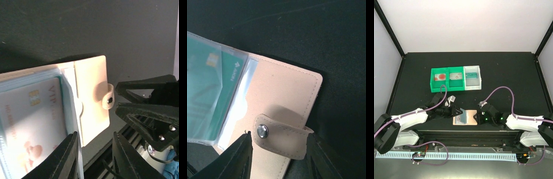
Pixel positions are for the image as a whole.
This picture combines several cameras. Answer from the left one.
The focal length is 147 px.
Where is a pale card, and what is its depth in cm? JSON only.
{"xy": [31, 119], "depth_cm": 11.5}
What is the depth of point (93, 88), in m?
0.178
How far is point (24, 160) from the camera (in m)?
0.115
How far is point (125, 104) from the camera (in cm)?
16.8
